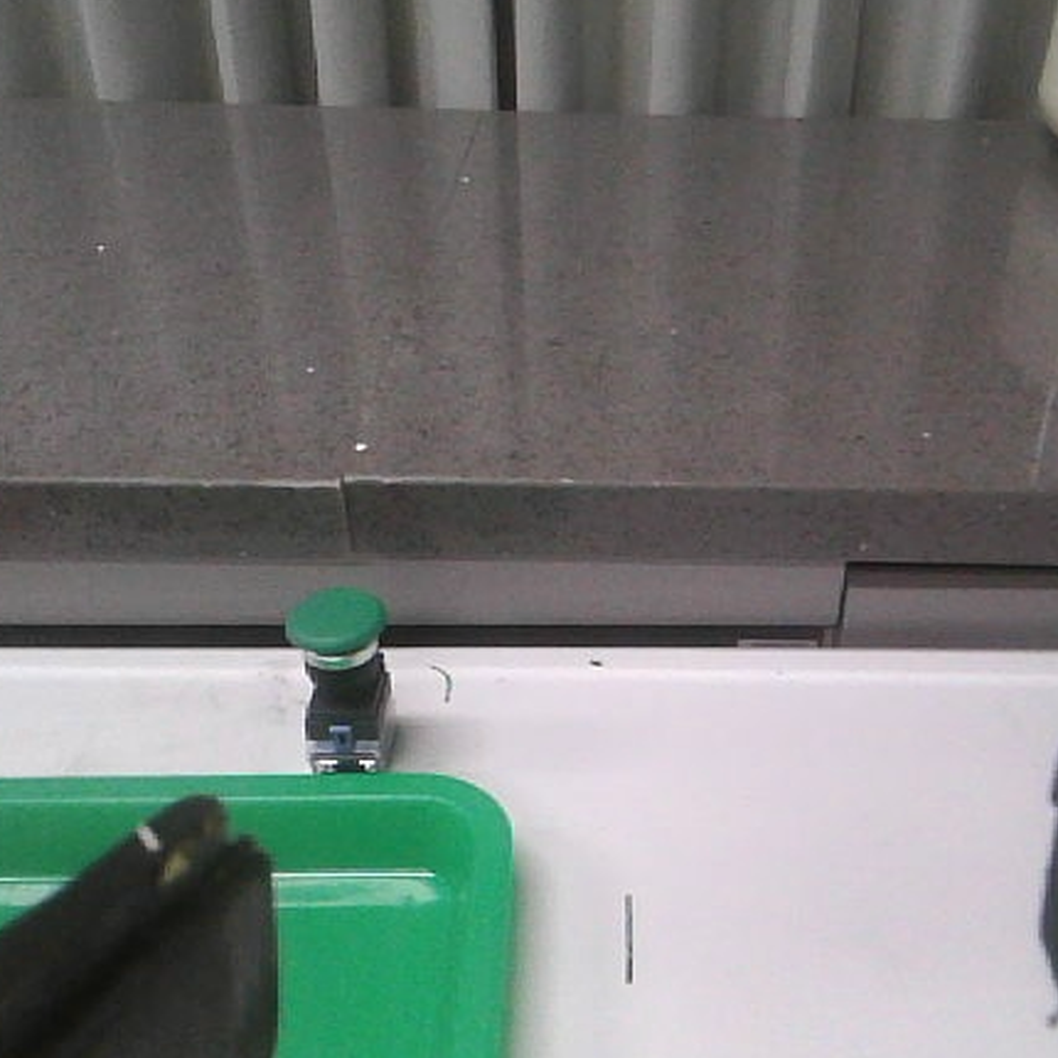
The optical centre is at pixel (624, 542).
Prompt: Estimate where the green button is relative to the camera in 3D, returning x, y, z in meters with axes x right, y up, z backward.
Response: [-0.110, -0.031, -0.470]

